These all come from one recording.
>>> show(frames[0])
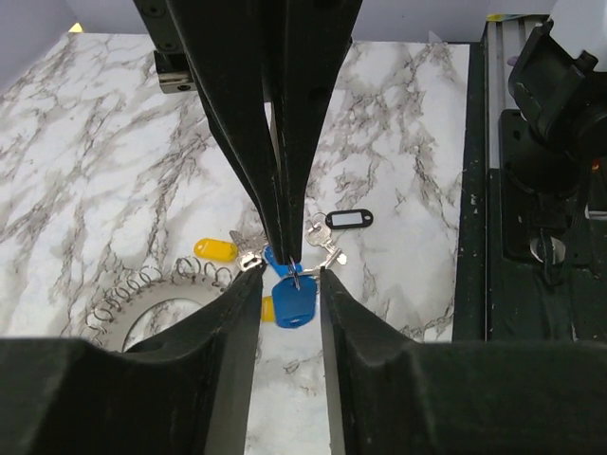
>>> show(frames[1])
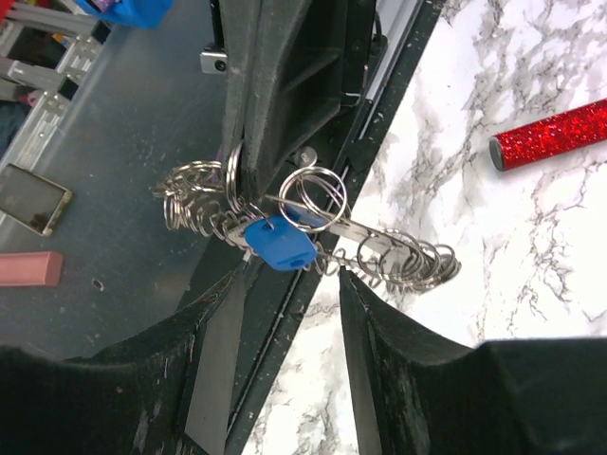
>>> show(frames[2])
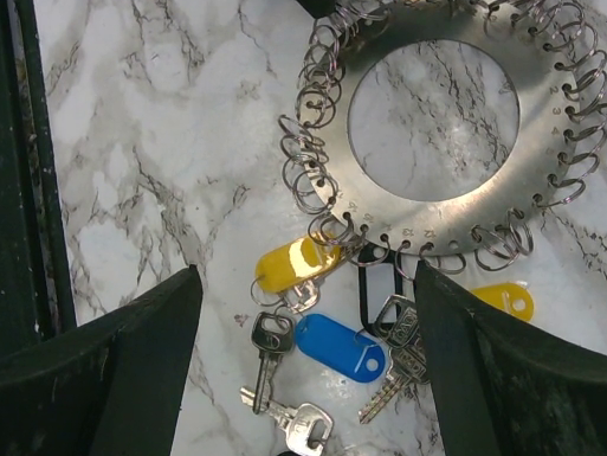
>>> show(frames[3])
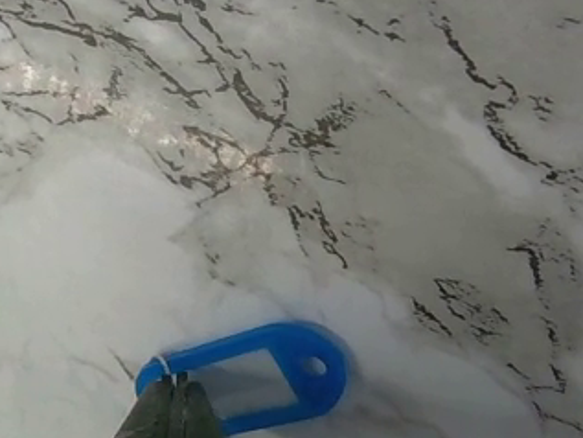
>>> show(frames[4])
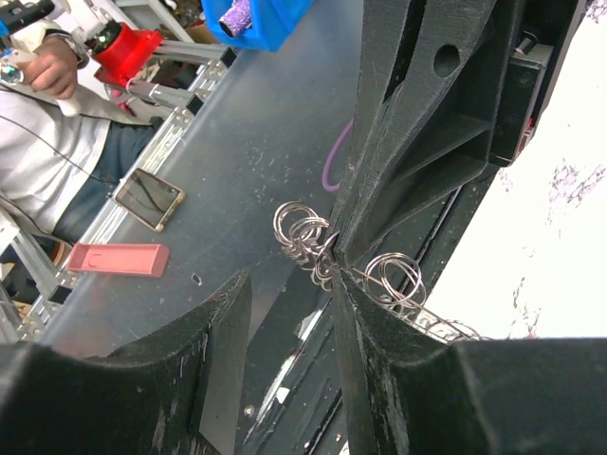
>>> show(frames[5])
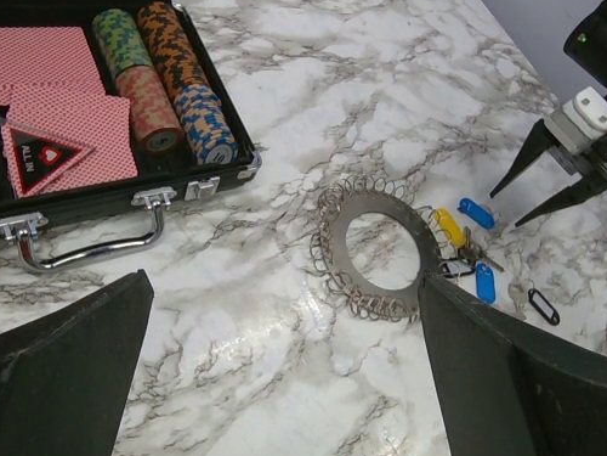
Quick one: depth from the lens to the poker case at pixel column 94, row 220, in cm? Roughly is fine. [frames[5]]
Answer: 38
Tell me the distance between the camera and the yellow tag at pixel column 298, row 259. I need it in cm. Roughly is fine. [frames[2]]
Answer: 25
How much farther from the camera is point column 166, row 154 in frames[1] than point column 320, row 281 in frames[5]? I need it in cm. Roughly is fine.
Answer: 10
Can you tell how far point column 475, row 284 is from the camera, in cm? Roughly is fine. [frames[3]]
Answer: 13
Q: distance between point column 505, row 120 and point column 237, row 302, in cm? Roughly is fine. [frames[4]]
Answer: 12
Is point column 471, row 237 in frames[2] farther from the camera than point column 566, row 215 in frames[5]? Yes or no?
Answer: No
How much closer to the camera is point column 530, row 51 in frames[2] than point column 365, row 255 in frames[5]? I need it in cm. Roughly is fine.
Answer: 24
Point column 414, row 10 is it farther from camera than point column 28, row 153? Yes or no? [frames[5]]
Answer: Yes
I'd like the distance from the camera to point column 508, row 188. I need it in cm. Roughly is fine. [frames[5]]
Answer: 61
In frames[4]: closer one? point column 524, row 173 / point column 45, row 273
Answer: point column 524, row 173
